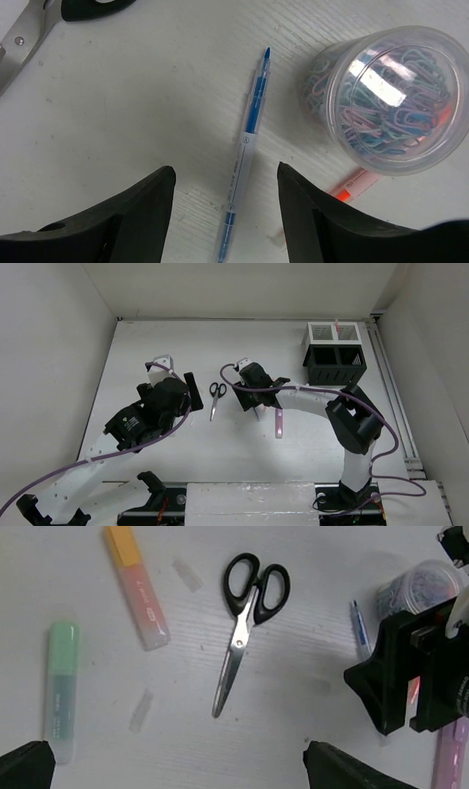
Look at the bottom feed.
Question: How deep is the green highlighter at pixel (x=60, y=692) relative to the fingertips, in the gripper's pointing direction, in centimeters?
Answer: 14.6

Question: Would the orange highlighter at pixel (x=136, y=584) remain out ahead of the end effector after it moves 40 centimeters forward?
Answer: no

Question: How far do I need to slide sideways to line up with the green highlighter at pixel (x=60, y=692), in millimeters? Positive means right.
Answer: -105

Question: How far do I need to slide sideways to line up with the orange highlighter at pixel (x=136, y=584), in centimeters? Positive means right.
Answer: -4.5

